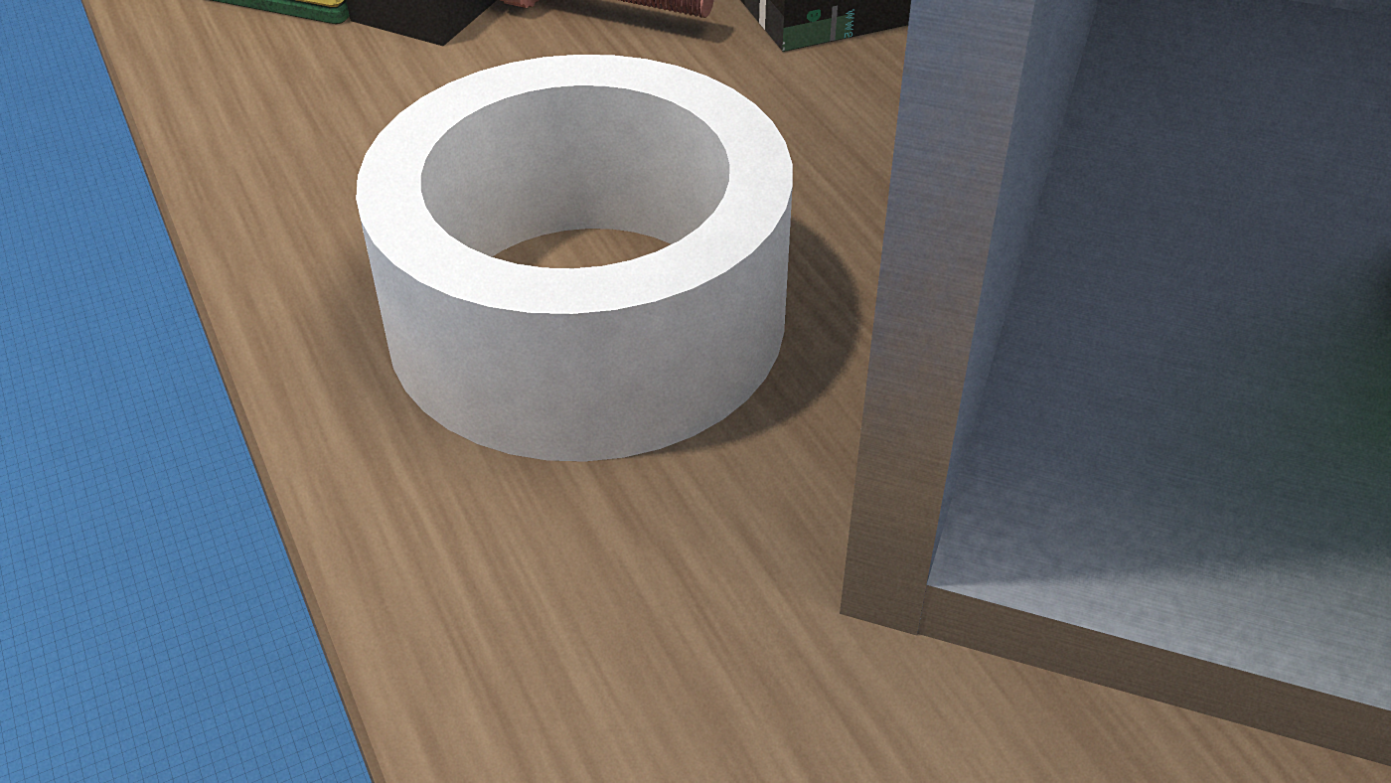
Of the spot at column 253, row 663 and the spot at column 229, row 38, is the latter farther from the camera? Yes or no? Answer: No.
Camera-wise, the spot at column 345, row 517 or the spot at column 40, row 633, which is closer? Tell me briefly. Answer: The closer one is the spot at column 345, row 517.
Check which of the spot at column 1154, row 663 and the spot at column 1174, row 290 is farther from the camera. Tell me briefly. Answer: The spot at column 1174, row 290 sits farther back.
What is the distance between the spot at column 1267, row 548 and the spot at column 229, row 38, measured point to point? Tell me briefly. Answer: roughly 37.0 cm
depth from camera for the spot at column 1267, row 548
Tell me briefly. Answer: 29.6 cm from the camera.
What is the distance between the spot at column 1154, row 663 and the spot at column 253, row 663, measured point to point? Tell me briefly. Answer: 86.9 cm
